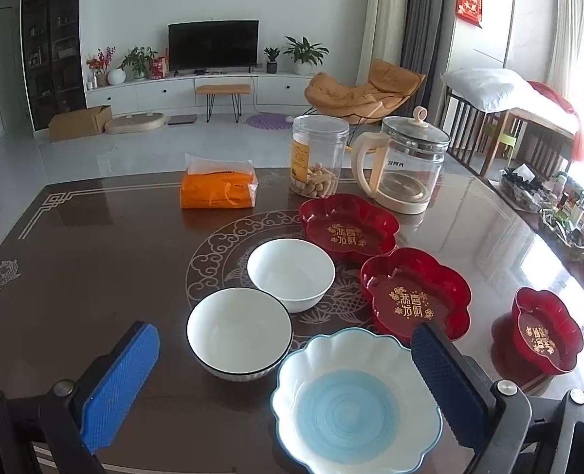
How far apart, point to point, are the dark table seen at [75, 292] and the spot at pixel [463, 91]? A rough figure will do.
The distance is about 2256 millimeters.
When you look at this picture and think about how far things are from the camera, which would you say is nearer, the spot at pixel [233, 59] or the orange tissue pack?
The orange tissue pack is closer to the camera.
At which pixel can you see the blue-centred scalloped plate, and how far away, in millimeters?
[356, 408], 284 millimeters
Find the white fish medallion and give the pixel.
I don't see a white fish medallion.
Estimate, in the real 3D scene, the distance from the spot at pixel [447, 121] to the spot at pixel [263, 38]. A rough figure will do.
Close to 1868 millimeters.
